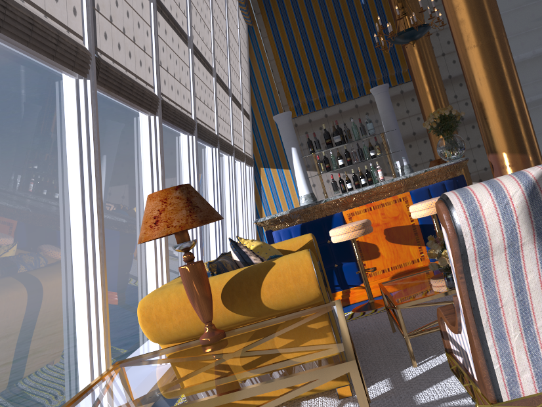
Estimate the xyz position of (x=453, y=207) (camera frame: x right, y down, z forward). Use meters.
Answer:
(0.52, 0.01, 1.69)

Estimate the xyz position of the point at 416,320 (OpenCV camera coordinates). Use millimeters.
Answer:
(1081, 872, 4325)

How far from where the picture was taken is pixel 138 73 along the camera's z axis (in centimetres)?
452

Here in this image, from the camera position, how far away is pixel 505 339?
1.76 metres

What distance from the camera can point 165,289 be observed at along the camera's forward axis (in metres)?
3.16

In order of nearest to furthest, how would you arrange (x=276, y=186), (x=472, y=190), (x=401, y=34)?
(x=472, y=190) < (x=401, y=34) < (x=276, y=186)

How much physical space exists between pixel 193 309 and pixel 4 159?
20.0m

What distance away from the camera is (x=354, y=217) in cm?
573

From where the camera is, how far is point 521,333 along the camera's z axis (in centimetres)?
176

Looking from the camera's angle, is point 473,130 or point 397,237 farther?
point 473,130

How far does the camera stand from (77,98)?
3449 millimetres

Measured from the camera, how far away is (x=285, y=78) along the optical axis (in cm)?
1228

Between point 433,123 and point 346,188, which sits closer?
point 433,123

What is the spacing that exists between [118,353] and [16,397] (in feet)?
12.6

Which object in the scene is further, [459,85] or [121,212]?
[121,212]

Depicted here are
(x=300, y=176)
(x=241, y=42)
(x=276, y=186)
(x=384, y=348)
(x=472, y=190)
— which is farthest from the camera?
(x=276, y=186)

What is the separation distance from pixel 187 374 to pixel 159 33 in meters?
3.69

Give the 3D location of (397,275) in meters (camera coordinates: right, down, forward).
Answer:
(1.24, 0.71, 5.73)

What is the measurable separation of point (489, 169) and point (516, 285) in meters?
11.1

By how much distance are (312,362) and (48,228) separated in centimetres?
1927

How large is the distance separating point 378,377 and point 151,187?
2.57 metres

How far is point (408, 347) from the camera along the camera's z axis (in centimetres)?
329

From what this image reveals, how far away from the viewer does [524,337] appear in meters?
1.76
